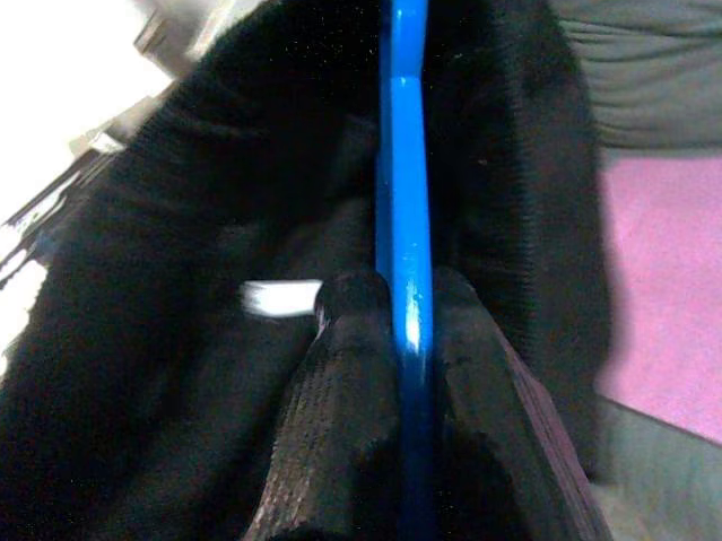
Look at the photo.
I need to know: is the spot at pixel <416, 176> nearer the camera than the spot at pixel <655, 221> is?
Yes
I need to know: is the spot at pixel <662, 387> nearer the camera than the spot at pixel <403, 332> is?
No
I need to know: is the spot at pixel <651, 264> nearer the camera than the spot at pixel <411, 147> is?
No
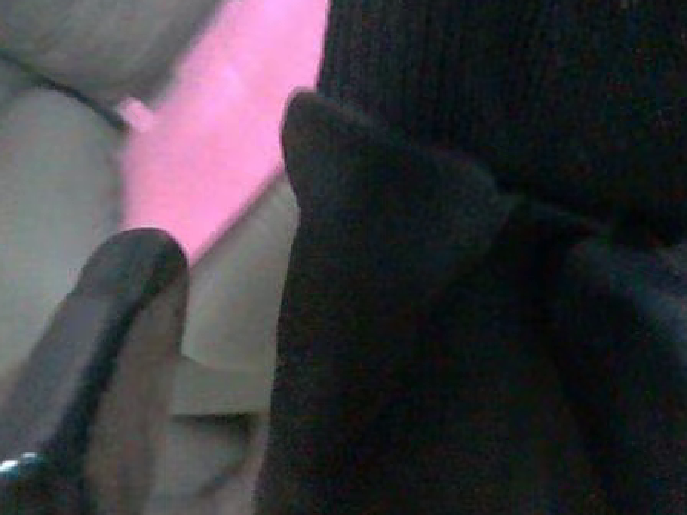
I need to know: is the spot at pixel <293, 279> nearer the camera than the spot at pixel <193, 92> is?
Yes
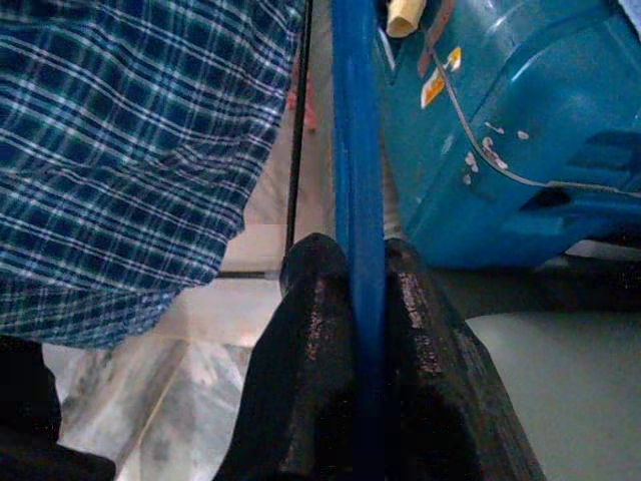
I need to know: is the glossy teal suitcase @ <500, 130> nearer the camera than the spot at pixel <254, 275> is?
Yes
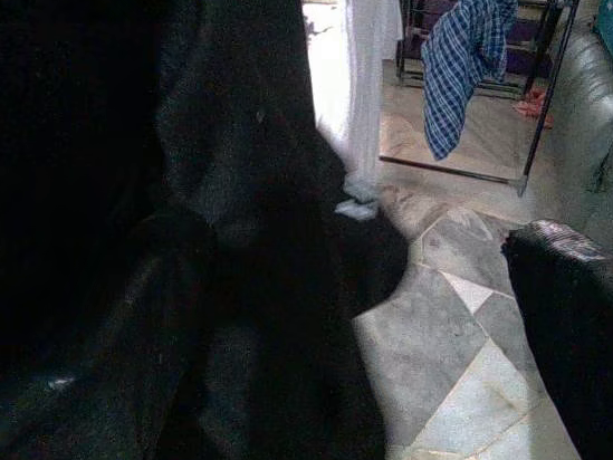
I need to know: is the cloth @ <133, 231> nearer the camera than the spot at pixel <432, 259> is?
Yes
